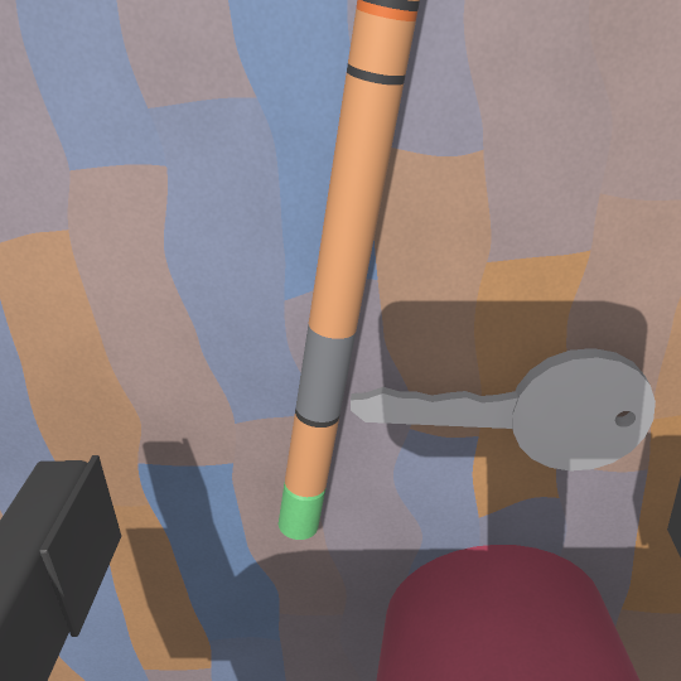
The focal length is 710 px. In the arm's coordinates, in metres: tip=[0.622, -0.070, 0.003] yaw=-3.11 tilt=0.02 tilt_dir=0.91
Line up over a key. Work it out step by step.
Key: pixel (541, 409)
Going straight down, the gripper lands at: (393, 387)
Error right in the image ≈ 0.028 m
Error up in the image ≈ -0.003 m
Image right, in the arm's axes = (cos(yaw), sin(yaw)) = (cos(-3.11), sin(-3.11)) = (-1.000, -0.032)
Image up, in the arm's axes = (-sin(yaw), cos(yaw)) = (0.032, -1.000)
Move = error right × image right + error up × image up = 0.028 × (-1.000, -0.032) + (-0.003) × (0.032, -1.000) = (-0.028, 0.002) m
New position = tip + move = (0.622, -0.070) + (-0.028, 0.002) = (0.594, -0.068) m
Length of the move = √((-0.028)² + 0.002²) = 0.028 m
Lined up before the move (within 0.02 m)? 0.028 ≥ 0.02, so no
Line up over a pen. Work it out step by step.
Pen: pixel (346, 249)
Going straight down, the gripper lands at: (393, 387)
Error right in the image ≈ -0.008 m
Error up in the image ≈ 0.033 m
Image right, in the arm's axes = (cos(yaw), sin(yaw)) = (cos(-3.11), sin(-3.11)) = (-1.000, -0.032)
Image up, in the arm's axes = (-sin(yaw), cos(yaw)) = (0.032, -1.000)
Move = error right × image right + error up × image up = -0.008 × (-1.000, -0.032) + 0.033 × (0.032, -1.000) = (0.009, -0.033) m
New position = tip + move = (0.622, -0.070) + (0.009, -0.033) = (0.631, -0.103) m
Length of the move = √(0.009² + (-0.033)²) = 0.034 m
Lined up before the move (within 0.02 m)? 0.034 ≥ 0.02, so no
